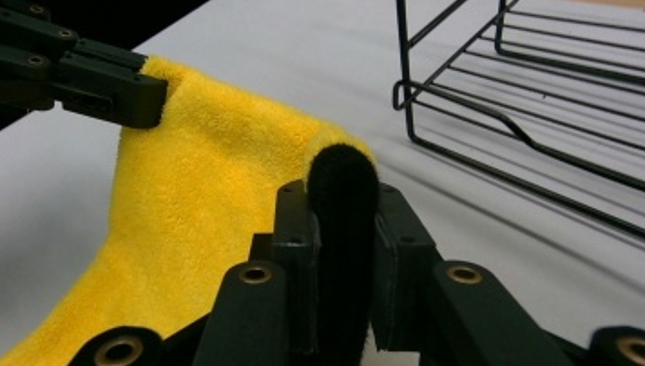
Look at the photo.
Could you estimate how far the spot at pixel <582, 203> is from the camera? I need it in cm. Around 20.1 cm.
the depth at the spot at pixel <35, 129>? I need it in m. 0.363 m or so.
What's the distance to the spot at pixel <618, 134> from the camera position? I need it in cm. Depth: 22.5 cm.
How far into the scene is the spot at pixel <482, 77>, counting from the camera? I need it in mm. About 279 mm from the camera.
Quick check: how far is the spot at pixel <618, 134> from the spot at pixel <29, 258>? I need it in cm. About 36.9 cm apart.
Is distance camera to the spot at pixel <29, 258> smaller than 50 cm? yes
